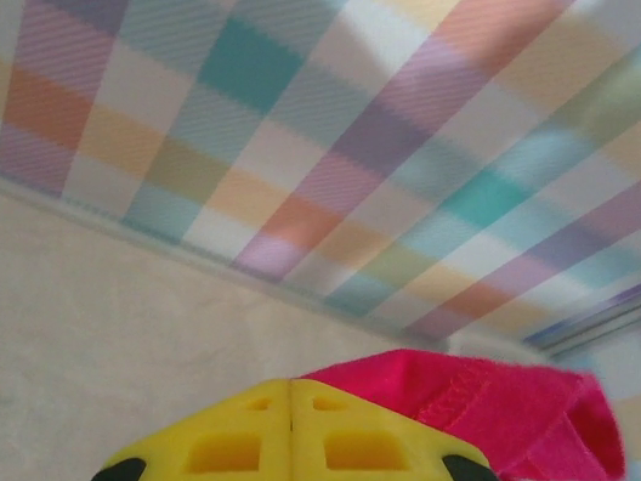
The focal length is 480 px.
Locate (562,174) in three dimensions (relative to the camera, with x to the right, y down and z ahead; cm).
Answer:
(29.8, -8.2, 60.3)

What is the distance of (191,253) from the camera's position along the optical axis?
0.697m

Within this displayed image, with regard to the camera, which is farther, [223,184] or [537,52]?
[223,184]

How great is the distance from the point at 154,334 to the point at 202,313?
0.243ft

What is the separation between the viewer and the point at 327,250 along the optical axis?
716 mm

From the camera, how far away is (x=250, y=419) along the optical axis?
74mm

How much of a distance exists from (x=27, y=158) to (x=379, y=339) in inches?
23.42

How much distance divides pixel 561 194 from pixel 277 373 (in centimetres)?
44.4

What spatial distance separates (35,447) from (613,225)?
752 millimetres

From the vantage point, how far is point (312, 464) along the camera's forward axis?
63 millimetres

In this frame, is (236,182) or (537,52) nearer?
(537,52)

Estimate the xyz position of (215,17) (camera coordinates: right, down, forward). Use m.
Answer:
(-0.101, -0.215, 0.445)

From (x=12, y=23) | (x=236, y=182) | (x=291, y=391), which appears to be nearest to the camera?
(x=291, y=391)

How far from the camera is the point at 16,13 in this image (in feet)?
1.434

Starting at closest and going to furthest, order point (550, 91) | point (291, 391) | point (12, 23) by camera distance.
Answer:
1. point (291, 391)
2. point (12, 23)
3. point (550, 91)

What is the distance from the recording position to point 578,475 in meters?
0.130

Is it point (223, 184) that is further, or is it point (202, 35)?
point (223, 184)

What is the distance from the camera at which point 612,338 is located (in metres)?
0.847

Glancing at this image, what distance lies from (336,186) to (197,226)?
211 mm

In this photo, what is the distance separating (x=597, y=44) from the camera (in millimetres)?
471

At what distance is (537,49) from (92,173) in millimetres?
532

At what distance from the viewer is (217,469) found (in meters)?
0.072

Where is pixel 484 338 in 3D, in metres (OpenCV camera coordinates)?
(0.271, 0.161, 0.811)
